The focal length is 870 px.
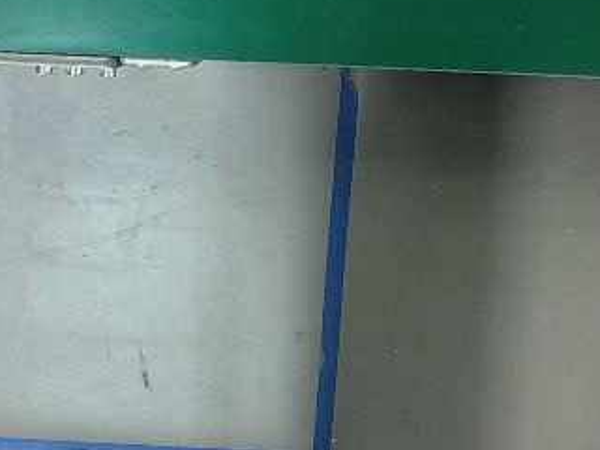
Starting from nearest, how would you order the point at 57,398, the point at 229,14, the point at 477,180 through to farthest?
the point at 229,14 < the point at 477,180 < the point at 57,398

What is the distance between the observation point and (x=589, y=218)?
1.555 feet

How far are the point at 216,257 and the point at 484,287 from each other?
148 millimetres

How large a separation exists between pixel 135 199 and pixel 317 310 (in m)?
0.117

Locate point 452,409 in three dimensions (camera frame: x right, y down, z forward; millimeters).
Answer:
(87, 104, 504)

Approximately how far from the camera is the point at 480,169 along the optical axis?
0.466 metres

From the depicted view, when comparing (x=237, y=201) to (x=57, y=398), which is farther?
(x=57, y=398)

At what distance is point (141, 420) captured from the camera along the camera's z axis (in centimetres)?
50.4

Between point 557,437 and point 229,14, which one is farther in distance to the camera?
point 557,437

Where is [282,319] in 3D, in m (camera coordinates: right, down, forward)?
(-0.010, 0.052, 0.488)

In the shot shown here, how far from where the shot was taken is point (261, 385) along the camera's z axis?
49.8 centimetres

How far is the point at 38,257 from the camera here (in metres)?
0.477

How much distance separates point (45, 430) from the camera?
0.505m

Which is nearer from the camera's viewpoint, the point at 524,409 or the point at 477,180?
the point at 477,180

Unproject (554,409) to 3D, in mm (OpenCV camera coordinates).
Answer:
(144, 104, 505)

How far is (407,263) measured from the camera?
0.480m

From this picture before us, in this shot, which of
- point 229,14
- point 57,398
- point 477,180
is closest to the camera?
point 229,14

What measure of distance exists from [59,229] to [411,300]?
19.7 cm

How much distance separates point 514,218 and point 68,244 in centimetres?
24.3

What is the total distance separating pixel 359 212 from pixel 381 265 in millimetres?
32

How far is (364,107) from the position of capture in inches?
17.94

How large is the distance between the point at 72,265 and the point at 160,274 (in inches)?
1.90

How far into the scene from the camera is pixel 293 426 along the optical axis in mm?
505
